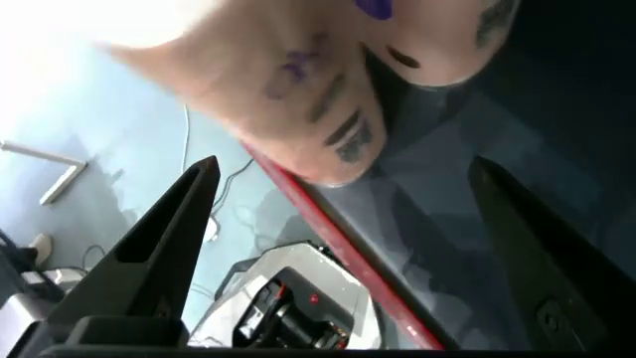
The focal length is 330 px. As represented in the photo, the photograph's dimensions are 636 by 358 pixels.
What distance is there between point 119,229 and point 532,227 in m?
1.794

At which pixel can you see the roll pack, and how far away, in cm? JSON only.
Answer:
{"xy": [297, 69], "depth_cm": 10.6}

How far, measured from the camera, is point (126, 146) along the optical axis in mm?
1607

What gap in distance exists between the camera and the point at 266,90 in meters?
0.106

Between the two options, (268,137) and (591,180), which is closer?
(268,137)

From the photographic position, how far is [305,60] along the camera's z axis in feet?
0.345

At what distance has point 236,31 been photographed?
8.2cm

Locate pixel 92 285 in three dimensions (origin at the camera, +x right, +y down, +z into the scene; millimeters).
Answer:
(-49, 24, 75)

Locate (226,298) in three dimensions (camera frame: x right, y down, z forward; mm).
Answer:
(-271, 381, 1051)

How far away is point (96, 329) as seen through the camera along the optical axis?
0.065 metres

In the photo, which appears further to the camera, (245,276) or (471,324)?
(245,276)

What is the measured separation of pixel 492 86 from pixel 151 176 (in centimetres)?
155.8

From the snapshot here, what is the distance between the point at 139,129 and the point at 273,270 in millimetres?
1035

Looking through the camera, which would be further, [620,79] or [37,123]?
[37,123]

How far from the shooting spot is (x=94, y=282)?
2.97 inches

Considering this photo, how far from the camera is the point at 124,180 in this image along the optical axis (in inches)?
62.77

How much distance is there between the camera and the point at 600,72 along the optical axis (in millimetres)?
193

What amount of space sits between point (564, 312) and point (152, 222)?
10.7cm
